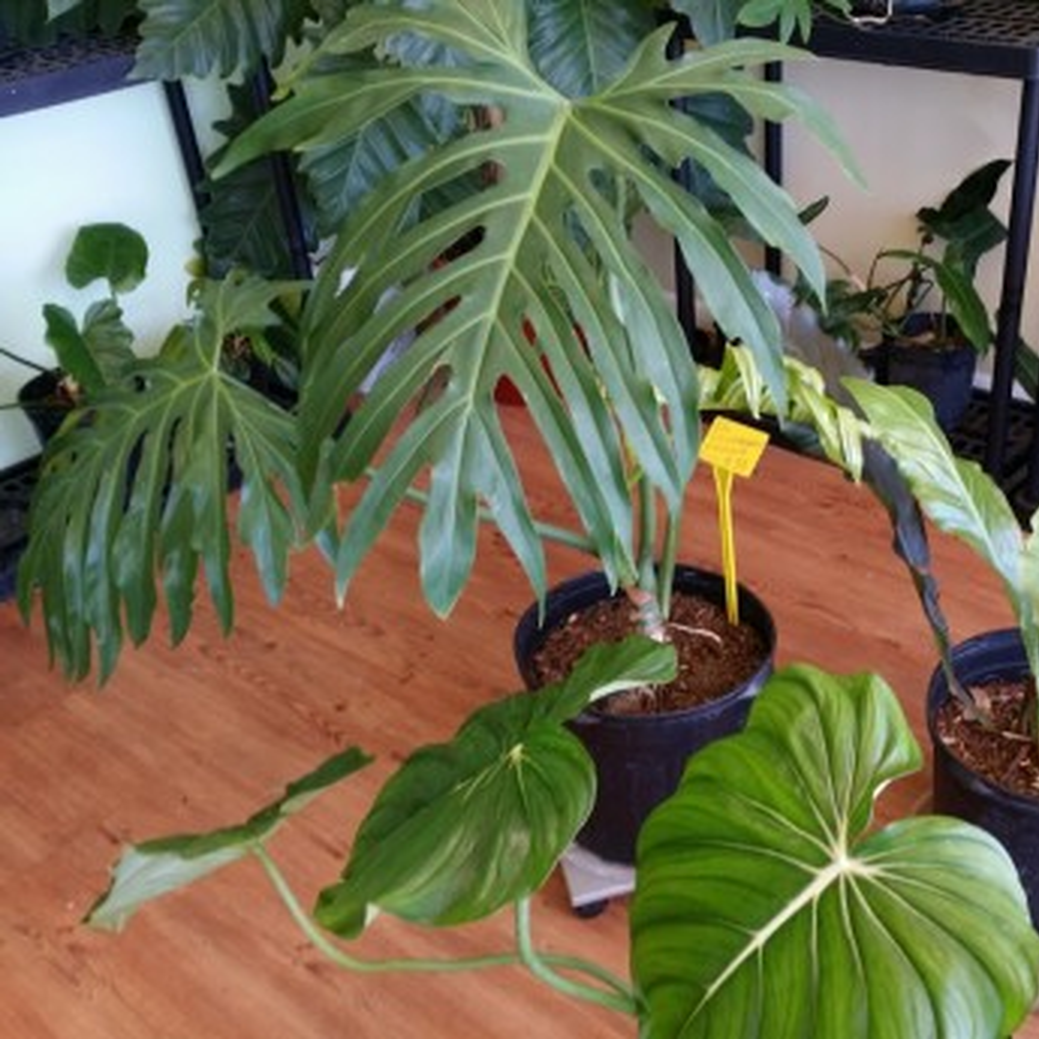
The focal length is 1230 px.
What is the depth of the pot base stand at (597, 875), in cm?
129.5
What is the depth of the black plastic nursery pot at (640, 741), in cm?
122.1
